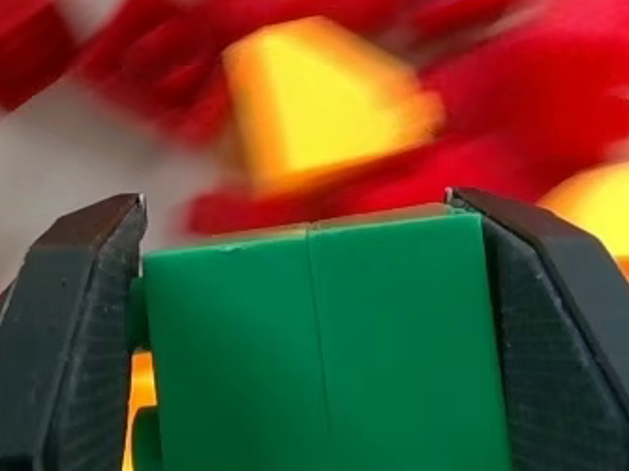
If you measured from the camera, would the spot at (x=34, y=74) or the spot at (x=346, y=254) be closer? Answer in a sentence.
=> That would be the spot at (x=346, y=254).
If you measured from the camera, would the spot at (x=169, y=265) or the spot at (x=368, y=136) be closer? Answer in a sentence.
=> That would be the spot at (x=169, y=265).
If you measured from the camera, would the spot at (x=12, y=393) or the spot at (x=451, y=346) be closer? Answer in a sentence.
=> That would be the spot at (x=12, y=393).
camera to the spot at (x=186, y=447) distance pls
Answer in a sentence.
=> It's about 8.7 centimeters away.
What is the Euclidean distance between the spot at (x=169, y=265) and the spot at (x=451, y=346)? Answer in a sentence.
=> My estimate is 3.4 centimeters.
